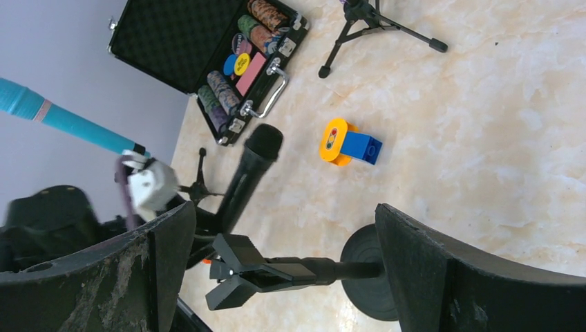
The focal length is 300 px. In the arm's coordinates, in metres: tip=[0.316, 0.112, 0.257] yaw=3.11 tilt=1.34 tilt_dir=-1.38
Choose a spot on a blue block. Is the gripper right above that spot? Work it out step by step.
Blue block: pixel (361, 146)
Spot straight below the gripper: (445, 250)
Gap right in the image ≈ -0.067 m
Gap up in the image ≈ 0.131 m
Image right, in the arm's axes = (cos(yaw), sin(yaw)) = (cos(3.11), sin(3.11)) = (-1.000, 0.032)
Image up, in the arm's axes = (-sin(yaw), cos(yaw)) = (-0.032, -1.000)
Move = gap right · image right + gap up · image up = -0.067 · (-1.000, 0.032) + 0.131 · (-0.032, -1.000) = (0.063, -0.133) m
New position = tip + move = (0.316, 0.112) + (0.063, -0.133) = (0.379, -0.021) m
Distance to move = √(0.063² + (-0.133)²) = 0.147 m
Lined up (within 0.02 m)? 0.147 ≥ 0.02, so no
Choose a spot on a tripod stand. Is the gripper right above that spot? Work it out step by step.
Tripod stand: pixel (369, 13)
Spot straight below the gripper: (445, 250)
Gap right in the image ≈ -0.018 m
Gap up in the image ≈ 0.299 m
Image right, in the arm's axes = (cos(yaw), sin(yaw)) = (cos(3.11), sin(3.11)) = (-1.000, 0.032)
Image up, in the arm's axes = (-sin(yaw), cos(yaw)) = (-0.032, -1.000)
Move = gap right · image right + gap up · image up = -0.018 · (-1.000, 0.032) + 0.299 · (-0.032, -1.000) = (0.008, -0.300) m
New position = tip + move = (0.316, 0.112) + (0.008, -0.300) = (0.324, -0.188) m
Distance to move = √(0.008² + (-0.300)²) = 0.300 m
Lined up (within 0.02 m)? 0.300 ≥ 0.02, so no
